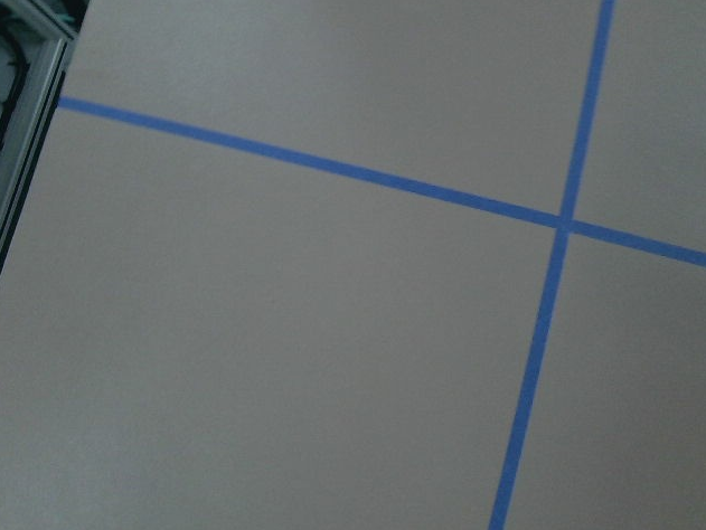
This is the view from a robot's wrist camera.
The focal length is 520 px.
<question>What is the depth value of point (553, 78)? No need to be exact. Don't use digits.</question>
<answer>thirty-nine centimetres</answer>
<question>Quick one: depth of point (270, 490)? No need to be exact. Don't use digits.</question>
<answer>thirty-seven centimetres</answer>
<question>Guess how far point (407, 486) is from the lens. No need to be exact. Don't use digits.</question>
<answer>thirty-six centimetres</answer>
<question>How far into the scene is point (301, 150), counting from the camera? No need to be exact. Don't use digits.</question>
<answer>thirty-nine centimetres</answer>
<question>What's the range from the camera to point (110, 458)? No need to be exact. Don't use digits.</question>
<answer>thirty-seven centimetres</answer>
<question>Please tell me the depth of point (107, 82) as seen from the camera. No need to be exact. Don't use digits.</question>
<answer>forty-one centimetres</answer>
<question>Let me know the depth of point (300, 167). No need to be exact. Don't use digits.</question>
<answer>thirty-nine centimetres</answer>
